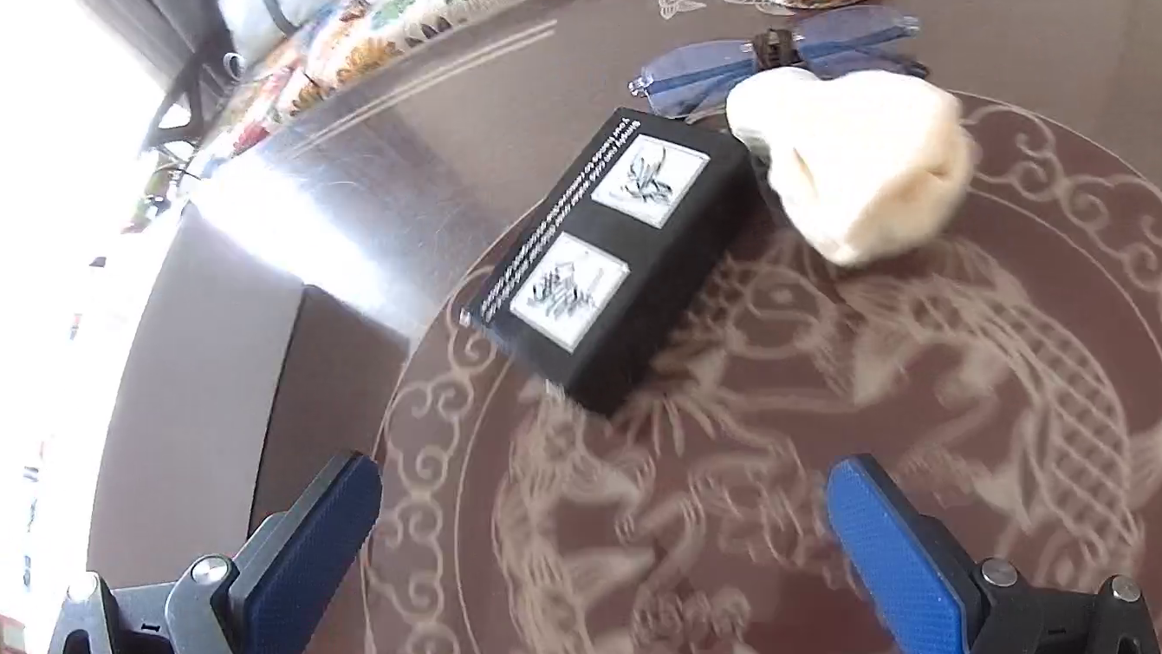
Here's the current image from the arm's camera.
1. Measure the width of the black box at (632, 228) from the image. Answer in a sentence.
The width of the black box at (632, 228) is 6.2 centimetres.
2. i need the depth for the black box at (632, 228)
Answer in a sentence.
The black box at (632, 228) is at a depth of 16.8 centimetres.
